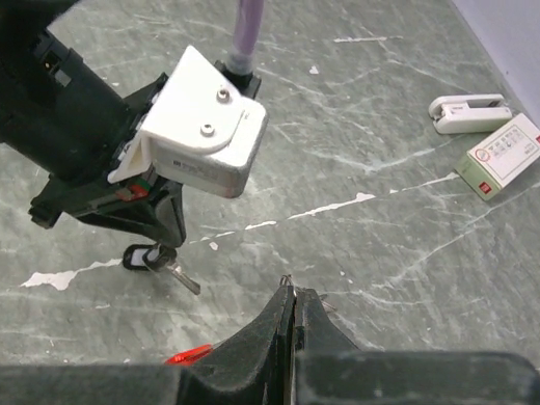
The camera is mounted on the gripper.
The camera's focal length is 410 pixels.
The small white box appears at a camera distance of 462 mm.
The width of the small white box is 54 mm.
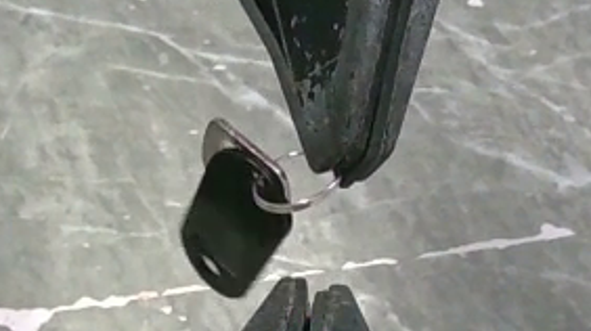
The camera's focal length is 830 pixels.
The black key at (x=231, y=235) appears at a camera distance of 173 mm.
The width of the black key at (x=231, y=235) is 21 mm.
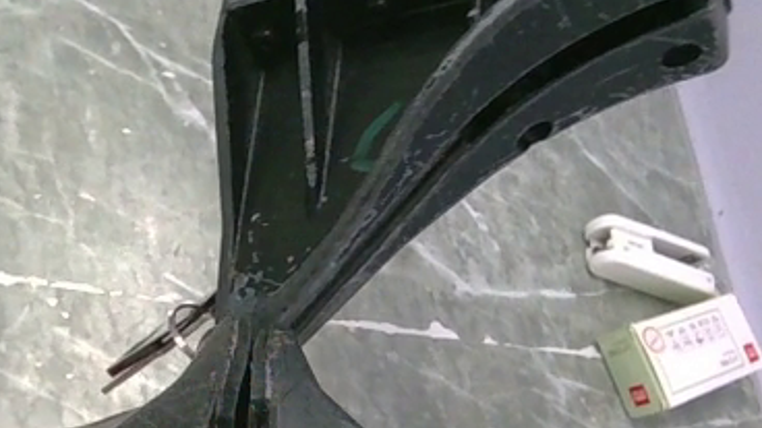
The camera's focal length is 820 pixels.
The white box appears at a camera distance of 512 mm.
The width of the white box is 53 mm.
